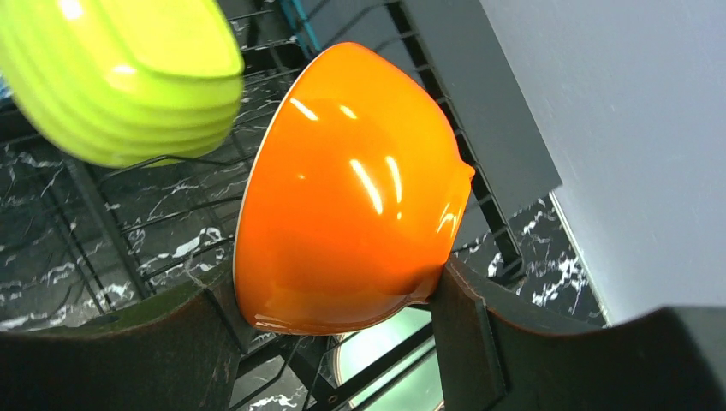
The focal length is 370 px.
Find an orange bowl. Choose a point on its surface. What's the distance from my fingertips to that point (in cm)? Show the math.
Where the fingertips would meet: at (344, 253), depth ≈ 14.9 cm
Orange bowl: at (356, 194), depth ≈ 10.2 cm
Ahead = object depth − fingertip depth = 10.2 − 14.9 = -4.7 cm
Right of the fingertips ≈ 0.6 cm
Down from the fingertips ≈ -2.2 cm
Straight-line distance = √(ahead² + right² + down²) = √((-4.7)² + 0.6² + (-2.2)²) = 5.2 cm
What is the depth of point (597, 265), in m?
0.61
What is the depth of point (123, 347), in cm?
5.8
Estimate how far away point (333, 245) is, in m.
0.10
